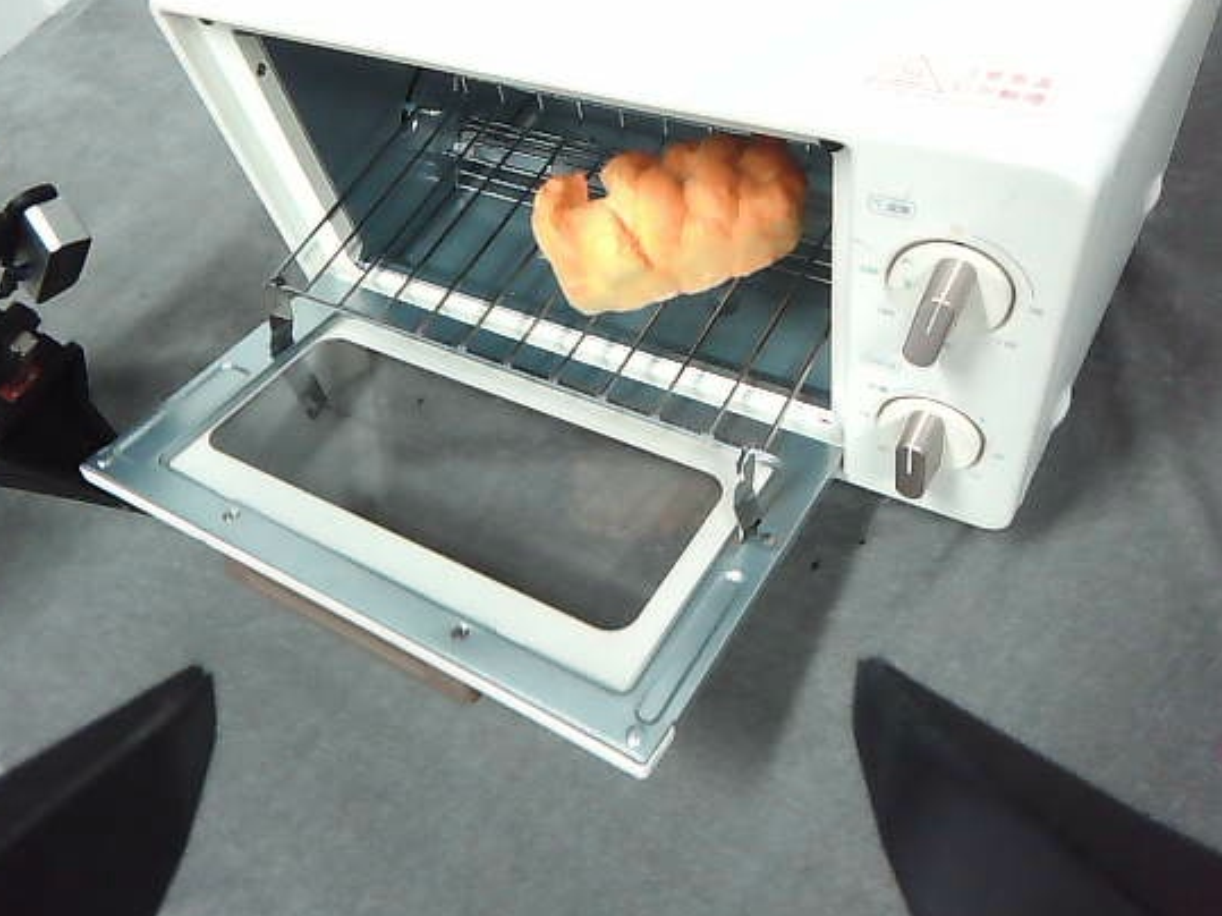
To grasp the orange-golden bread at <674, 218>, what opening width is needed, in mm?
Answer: About 56mm across.
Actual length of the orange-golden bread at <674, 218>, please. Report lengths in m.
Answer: close to 0.105m
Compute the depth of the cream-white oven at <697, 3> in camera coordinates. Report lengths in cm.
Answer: About 33.2cm.
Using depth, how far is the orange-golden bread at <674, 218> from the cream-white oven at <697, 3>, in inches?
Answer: Somewhere around 3.1in.
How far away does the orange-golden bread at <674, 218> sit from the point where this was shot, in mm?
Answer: Roughly 387mm.
